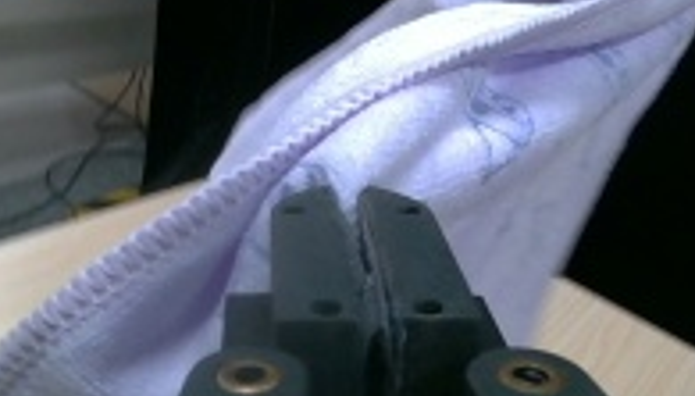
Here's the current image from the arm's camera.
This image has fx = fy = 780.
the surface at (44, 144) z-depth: 6.4 ft
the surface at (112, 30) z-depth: 6.1 ft
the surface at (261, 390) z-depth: 0.2 ft
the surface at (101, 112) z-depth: 7.1 ft
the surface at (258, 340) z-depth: 0.3 ft
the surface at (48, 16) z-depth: 5.5 ft
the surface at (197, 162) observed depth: 5.5 ft
